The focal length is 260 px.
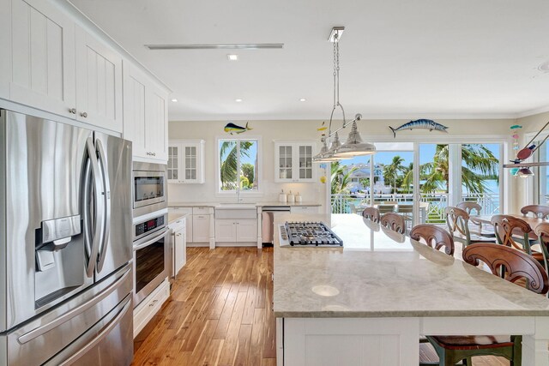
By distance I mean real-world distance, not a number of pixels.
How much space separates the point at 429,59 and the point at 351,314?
3.00 metres

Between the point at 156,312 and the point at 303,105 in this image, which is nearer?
the point at 156,312

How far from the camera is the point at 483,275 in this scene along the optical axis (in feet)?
4.55

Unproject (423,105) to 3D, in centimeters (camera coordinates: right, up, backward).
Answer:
(271, 141, -481)

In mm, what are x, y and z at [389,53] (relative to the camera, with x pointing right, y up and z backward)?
(1187, 1343, -2738)

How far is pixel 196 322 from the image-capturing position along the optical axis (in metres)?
2.52

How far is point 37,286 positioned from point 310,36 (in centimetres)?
258

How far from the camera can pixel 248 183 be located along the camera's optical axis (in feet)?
18.8

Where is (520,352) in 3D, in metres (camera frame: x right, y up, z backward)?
(1.17, -0.81, -1.26)

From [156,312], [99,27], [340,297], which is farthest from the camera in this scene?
[156,312]

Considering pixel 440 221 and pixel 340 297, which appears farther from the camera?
pixel 440 221

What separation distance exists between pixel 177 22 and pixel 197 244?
400cm

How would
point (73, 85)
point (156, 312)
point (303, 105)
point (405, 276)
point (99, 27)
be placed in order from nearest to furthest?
point (405, 276) < point (73, 85) < point (99, 27) < point (156, 312) < point (303, 105)

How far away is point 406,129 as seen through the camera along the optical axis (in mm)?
5543

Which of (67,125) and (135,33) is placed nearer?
(67,125)

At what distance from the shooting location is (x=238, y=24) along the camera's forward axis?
2.20m

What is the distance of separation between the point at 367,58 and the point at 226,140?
3503mm

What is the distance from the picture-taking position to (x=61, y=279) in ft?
4.40

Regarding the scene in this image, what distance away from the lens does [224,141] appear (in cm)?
574

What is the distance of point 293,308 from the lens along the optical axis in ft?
3.40

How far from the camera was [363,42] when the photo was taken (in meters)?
2.49

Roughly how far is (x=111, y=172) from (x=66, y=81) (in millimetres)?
584

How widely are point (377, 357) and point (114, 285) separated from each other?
1.64 metres
